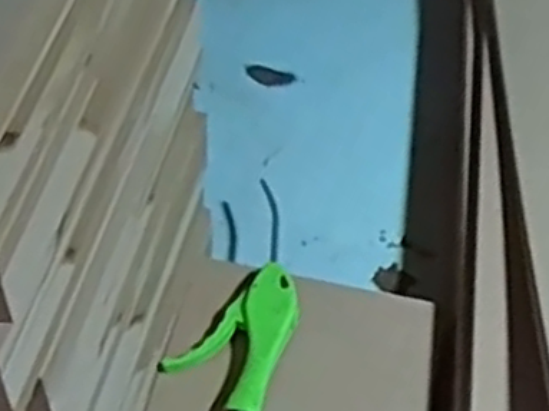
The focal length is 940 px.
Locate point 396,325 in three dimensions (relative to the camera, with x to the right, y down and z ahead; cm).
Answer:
(9.1, 9.1, 70.8)

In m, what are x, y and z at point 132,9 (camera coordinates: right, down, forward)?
(-0.069, -0.094, 0.460)

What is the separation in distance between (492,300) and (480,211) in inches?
3.35

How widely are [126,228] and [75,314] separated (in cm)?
8.3

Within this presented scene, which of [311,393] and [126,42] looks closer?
[126,42]

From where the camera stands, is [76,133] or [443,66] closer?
[76,133]

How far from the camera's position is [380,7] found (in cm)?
103.6

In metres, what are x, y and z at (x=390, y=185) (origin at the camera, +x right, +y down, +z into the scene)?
(0.106, -0.018, 0.868)

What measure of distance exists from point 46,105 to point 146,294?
0.259 metres

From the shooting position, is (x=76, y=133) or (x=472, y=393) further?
(x=472, y=393)

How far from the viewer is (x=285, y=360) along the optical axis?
0.673m

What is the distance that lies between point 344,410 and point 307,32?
1.565 feet

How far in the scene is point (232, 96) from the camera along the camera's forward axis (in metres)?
0.936

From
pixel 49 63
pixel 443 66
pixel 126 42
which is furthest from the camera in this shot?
pixel 443 66

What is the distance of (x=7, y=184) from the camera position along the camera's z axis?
0.335 meters

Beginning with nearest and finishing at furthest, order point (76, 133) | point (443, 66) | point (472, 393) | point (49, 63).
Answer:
point (49, 63) < point (76, 133) < point (472, 393) < point (443, 66)

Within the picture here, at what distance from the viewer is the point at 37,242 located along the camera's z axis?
379mm

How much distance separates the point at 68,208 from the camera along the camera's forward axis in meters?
0.412

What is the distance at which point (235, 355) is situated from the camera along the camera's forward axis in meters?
0.679

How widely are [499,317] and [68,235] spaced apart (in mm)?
361

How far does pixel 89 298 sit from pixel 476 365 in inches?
11.59

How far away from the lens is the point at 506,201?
0.729 metres

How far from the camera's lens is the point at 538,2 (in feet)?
2.934
